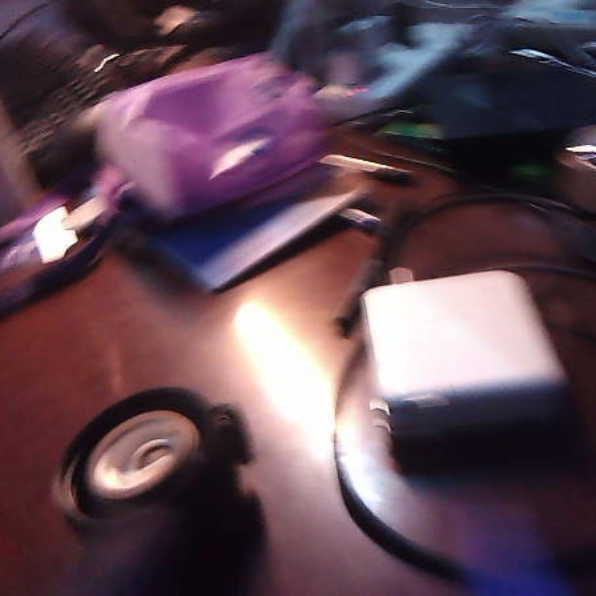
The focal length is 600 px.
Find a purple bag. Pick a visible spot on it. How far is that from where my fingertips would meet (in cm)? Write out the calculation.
Where the fingertips would meet: pixel (320, 510), depth ≈ 9.6 cm
Purple bag: pixel (202, 137), depth ≈ 41.3 cm
Ahead = object depth - fingertip depth = 41.3 - 9.6 = 31.7 cm
Right of the fingertips ≈ -11.0 cm
Down from the fingertips ≈ -13.0 cm
Distance = sqrt(ahead^2 + right^2 + down^2) = sqrt(31.7^2 + (-11.0)^2 + (-13.0)^2) = 36.0 cm
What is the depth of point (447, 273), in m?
0.375
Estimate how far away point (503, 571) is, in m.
0.220
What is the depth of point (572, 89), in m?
0.518
